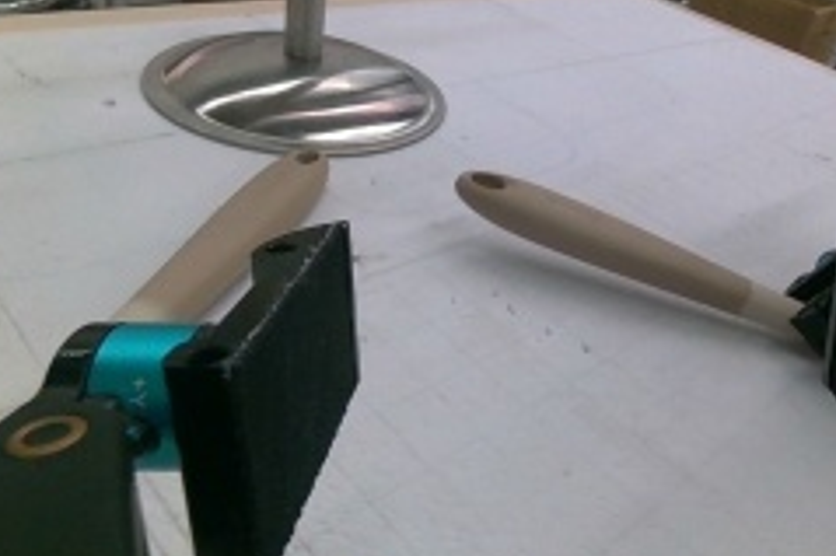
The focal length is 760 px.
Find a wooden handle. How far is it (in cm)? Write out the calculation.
Pixel: (522, 208)
Edges: (456, 182), (788, 314)
Apparent size = √((788 − 456)² + (314 − 182)²) = 357 px
Actual size ≈ 13.5 cm
Depth = focal length × actual size / apparent size = 760 × 13.5 / 357 = 28.7 cm
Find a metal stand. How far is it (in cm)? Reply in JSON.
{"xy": [271, 92], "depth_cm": 35.9}
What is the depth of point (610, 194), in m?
0.36
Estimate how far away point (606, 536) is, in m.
0.20
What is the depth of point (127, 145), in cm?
31.4
